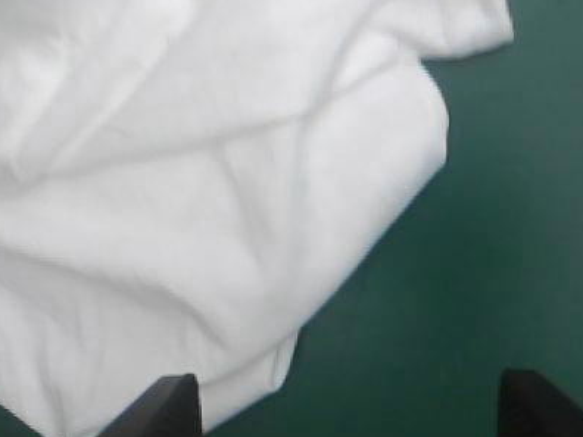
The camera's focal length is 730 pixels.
Is it the point at (x=53, y=306) or the point at (x=292, y=33) that's closer to the camera?
Answer: the point at (x=292, y=33)
How far off is the point at (x=192, y=353) from whoever took this picture in inches?
Answer: 10.2in
Less than 4in between the lens and the point at (x=576, y=289)? True or false?
Answer: false
Between the point at (x=386, y=118) and the point at (x=292, y=33), what's the distance in inches?
Answer: 1.5in
What's the camera depth reading for the point at (x=386, y=118) in inches?
Answer: 9.0in
